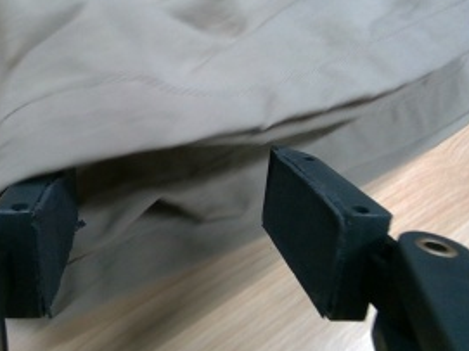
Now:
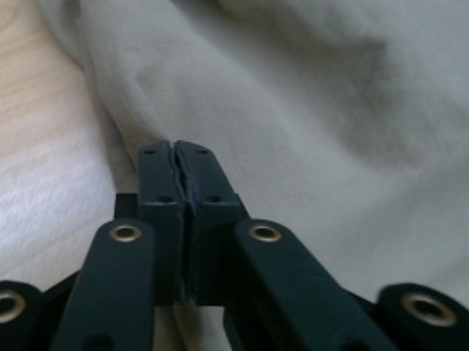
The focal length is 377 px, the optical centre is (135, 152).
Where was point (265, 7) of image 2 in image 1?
out of view
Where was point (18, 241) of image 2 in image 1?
out of view
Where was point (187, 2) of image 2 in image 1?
out of view
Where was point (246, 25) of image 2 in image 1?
out of view
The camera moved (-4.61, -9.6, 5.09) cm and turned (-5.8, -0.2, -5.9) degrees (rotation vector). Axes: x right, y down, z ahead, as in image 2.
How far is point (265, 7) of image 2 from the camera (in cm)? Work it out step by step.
Match in image 1: out of view, so can't triangulate
Depth by eye ≈ 15.8 cm
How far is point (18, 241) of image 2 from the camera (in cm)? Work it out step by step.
Match in image 1: out of view, so can't triangulate
Depth by eye ≈ 11.6 cm
